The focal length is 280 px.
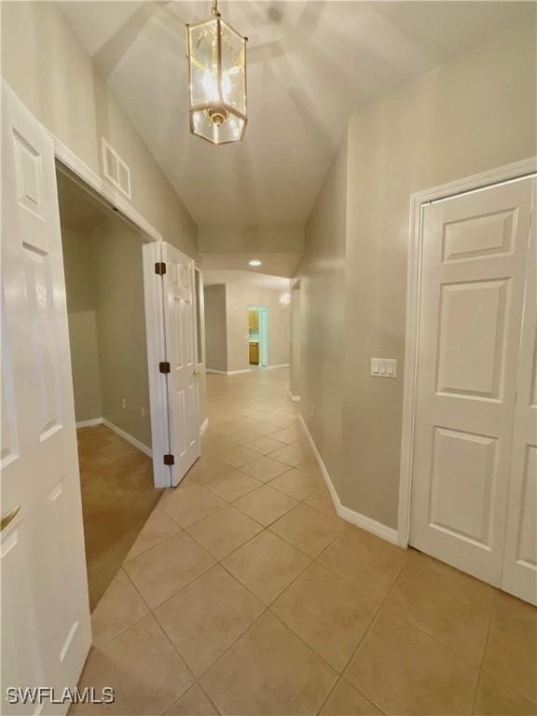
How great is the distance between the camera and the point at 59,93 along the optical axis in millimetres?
1126

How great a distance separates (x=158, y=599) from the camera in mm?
1449

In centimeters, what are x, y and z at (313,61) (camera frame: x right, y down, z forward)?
(23, -149, 141)

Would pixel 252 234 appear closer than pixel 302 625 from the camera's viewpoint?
No

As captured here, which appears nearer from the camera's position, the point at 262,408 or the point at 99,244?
the point at 99,244

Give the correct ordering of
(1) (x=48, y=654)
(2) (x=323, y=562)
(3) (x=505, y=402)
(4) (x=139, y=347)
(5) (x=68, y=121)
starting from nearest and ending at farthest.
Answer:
(1) (x=48, y=654) → (5) (x=68, y=121) → (3) (x=505, y=402) → (2) (x=323, y=562) → (4) (x=139, y=347)

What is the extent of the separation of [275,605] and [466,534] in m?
1.12

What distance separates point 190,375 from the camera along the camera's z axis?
2846 millimetres

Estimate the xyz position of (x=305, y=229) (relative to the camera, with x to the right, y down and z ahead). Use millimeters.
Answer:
(476, -1658, 3639)

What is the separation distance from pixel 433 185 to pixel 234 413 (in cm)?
394

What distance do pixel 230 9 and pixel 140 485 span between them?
3094 millimetres

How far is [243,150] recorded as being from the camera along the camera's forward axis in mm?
2129

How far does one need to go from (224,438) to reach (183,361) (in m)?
1.41

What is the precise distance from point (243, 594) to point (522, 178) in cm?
245

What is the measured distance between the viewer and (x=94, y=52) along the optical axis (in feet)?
4.33

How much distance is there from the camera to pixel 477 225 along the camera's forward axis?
1.42 m

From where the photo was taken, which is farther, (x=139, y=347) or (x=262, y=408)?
(x=262, y=408)

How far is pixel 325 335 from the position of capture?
2.55 meters

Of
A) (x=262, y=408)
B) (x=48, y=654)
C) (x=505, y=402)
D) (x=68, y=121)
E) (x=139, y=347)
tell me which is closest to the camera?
(x=48, y=654)

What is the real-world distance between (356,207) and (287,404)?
12.5ft

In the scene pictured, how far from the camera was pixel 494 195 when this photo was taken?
53.5 inches

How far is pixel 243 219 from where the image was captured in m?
3.45

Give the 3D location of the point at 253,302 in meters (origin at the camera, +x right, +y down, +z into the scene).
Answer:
(-0.47, -1.69, 8.59)
